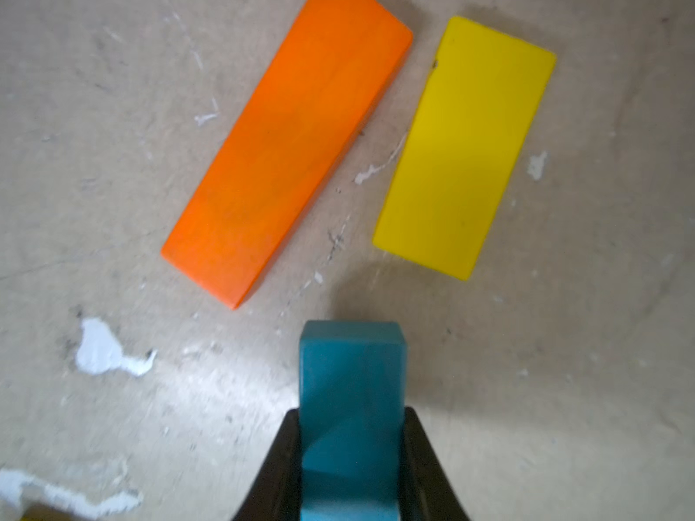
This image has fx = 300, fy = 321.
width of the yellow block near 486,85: 29 millimeters
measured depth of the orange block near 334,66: 80 millimeters
